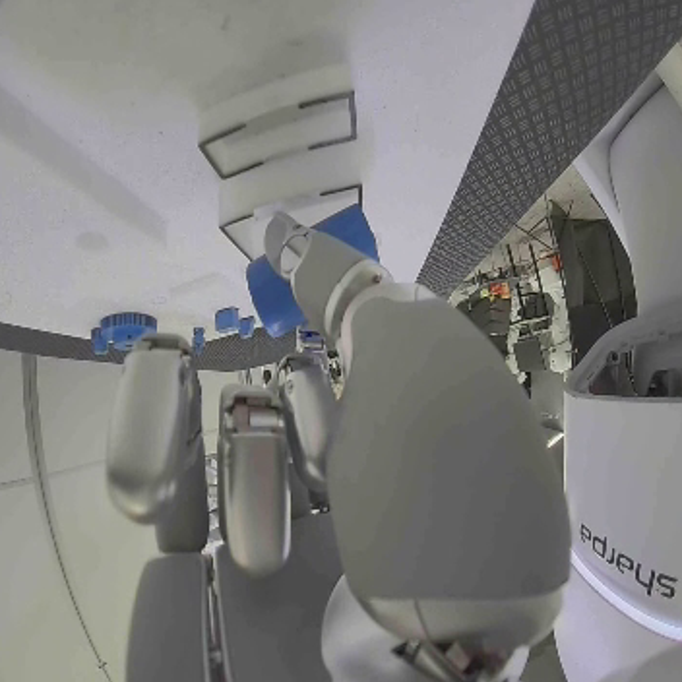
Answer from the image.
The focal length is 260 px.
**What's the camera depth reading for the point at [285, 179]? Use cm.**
~10.2 centimeters.

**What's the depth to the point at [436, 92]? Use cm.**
~8.4 centimeters.

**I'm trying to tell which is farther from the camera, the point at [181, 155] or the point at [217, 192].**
The point at [217, 192].

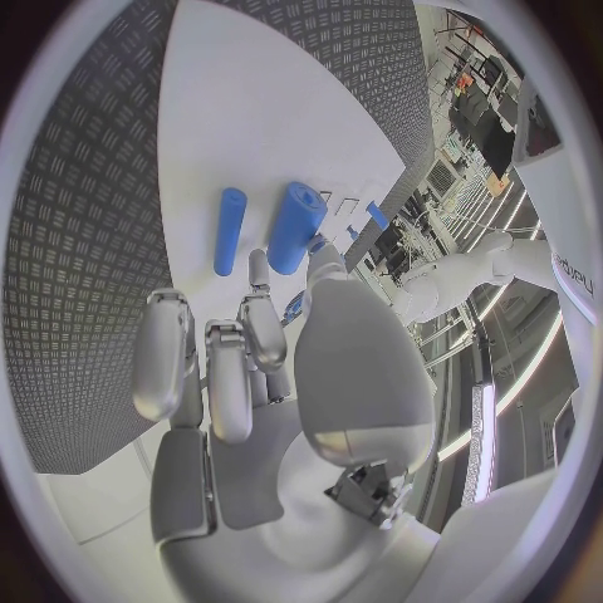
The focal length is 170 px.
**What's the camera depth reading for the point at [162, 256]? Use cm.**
~8.5 centimeters.

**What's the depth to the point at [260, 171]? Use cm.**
~9.3 centimeters.

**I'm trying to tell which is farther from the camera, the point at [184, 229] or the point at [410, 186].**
The point at [410, 186].

